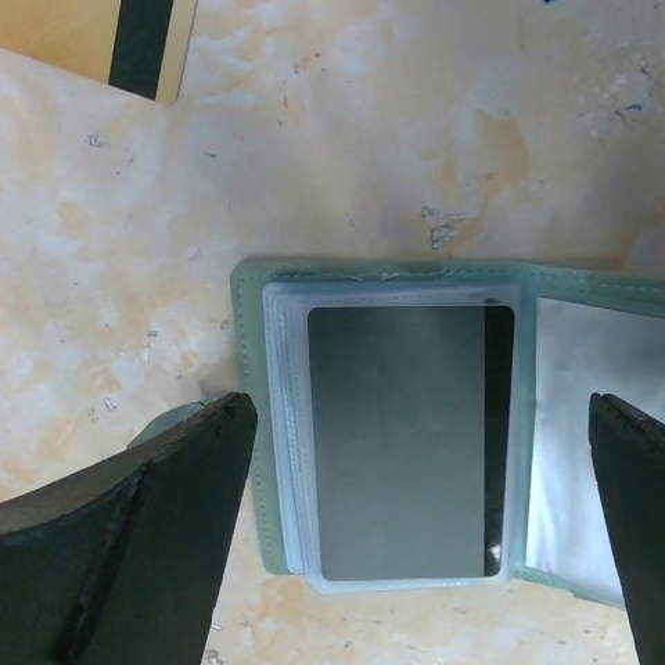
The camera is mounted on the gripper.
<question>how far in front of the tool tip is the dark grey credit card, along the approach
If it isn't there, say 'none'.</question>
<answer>Approximately 0.5 cm.</answer>
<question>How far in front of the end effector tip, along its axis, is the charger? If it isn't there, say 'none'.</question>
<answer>none</answer>
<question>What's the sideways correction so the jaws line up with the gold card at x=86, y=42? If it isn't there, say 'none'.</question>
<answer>Left by 8.6 cm.</answer>
